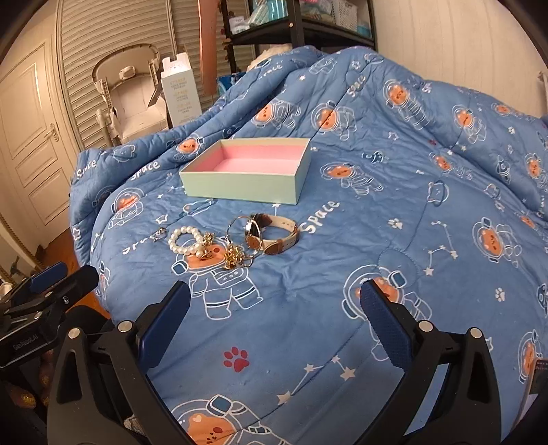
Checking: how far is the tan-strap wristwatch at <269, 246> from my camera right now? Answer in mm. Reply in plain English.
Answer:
Looks like 226 millimetres.
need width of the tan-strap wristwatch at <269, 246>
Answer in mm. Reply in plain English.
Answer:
61 millimetres
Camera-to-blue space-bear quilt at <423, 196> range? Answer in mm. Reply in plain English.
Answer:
About 275 millimetres from the camera.
